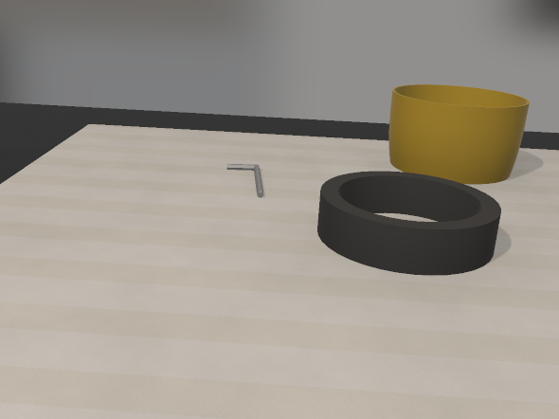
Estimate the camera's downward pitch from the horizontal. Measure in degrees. About 20 degrees.
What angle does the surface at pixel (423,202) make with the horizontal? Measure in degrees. About 90 degrees.
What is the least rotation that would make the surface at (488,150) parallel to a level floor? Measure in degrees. About 86 degrees.
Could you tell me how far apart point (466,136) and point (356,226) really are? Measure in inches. About 6.6 inches.
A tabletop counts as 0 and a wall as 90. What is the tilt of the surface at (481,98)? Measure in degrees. About 90 degrees.
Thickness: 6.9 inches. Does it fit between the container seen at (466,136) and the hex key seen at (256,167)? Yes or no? No.
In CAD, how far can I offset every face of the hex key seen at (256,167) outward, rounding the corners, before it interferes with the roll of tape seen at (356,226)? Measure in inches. About 1.9 inches.
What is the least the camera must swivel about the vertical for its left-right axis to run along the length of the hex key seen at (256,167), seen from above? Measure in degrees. About 86 degrees.
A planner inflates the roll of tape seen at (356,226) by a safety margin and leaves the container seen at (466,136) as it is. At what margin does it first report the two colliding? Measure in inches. About 2.8 inches.
